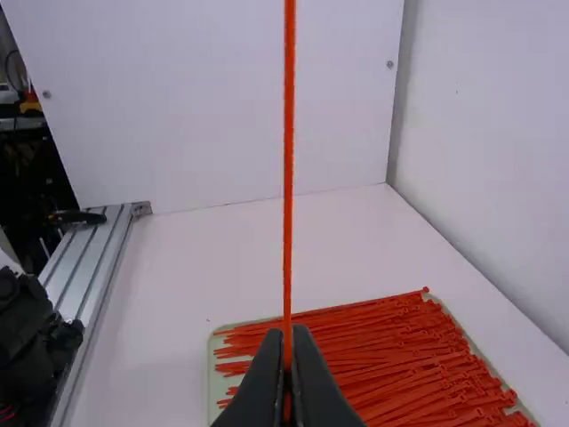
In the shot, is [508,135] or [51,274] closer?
[508,135]

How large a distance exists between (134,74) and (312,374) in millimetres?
766

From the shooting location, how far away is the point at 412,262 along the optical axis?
2.168 feet

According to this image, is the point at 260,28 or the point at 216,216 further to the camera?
the point at 216,216

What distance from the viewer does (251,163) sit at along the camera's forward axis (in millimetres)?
839

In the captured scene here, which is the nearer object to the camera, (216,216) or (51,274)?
(51,274)

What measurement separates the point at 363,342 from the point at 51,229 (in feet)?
5.298

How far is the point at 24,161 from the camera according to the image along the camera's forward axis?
5.259 feet

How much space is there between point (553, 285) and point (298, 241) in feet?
1.429

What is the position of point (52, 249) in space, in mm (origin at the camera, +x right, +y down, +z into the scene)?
(-1026, 140, 1516)

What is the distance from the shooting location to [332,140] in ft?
2.809

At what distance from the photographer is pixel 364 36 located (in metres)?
0.752

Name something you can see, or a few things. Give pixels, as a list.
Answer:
- single red cable tie (289, 178)

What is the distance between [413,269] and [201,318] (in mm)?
389

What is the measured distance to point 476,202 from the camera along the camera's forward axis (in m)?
0.651

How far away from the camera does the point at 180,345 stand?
52.0 cm

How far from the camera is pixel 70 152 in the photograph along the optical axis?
74.6 centimetres

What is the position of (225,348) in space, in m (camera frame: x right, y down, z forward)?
(-0.088, 0.191, 0.510)
